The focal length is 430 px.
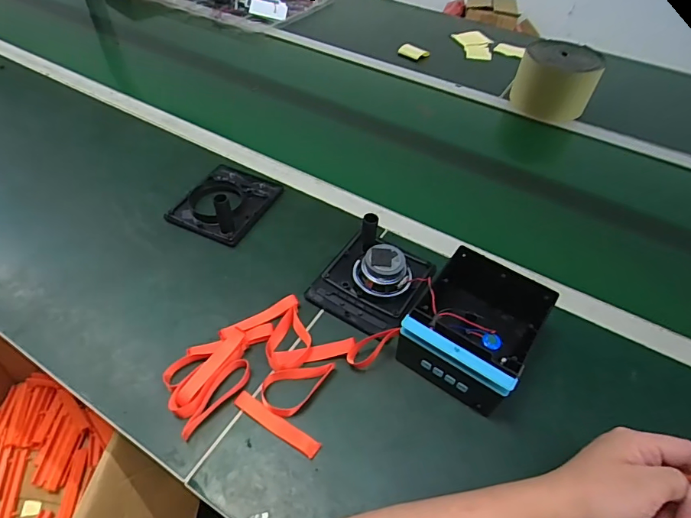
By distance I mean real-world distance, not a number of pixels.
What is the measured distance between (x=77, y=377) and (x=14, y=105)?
631mm

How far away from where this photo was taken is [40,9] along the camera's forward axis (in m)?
1.626

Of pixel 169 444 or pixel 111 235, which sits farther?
pixel 111 235

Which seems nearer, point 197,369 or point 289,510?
point 289,510

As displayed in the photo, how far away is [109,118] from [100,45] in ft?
3.236

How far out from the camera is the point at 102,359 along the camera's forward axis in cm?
48.4

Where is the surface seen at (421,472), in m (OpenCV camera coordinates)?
(0.074, 0.207, 0.421)

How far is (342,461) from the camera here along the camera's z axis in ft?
1.361

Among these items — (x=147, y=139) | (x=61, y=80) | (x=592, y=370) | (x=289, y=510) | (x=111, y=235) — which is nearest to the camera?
(x=289, y=510)

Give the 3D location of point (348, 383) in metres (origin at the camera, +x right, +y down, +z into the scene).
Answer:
(0.003, 0.134, 0.463)

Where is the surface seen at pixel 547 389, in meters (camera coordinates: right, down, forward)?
(0.222, 0.143, 0.477)

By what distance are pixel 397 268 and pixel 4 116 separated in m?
0.772

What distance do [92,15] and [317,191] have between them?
1.280 meters

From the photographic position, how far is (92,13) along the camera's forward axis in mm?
1419

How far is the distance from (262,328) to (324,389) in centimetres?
10.2

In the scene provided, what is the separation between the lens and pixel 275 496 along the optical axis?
395 millimetres

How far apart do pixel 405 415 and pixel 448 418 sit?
0.045 meters

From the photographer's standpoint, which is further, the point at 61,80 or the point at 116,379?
the point at 61,80

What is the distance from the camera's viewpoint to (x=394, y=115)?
1.074 metres

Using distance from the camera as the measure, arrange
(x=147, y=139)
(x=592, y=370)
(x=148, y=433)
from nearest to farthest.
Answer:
(x=148, y=433), (x=592, y=370), (x=147, y=139)

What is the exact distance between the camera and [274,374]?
465 mm

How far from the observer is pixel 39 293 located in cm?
53.7

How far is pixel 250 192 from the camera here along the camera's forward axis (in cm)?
65.5
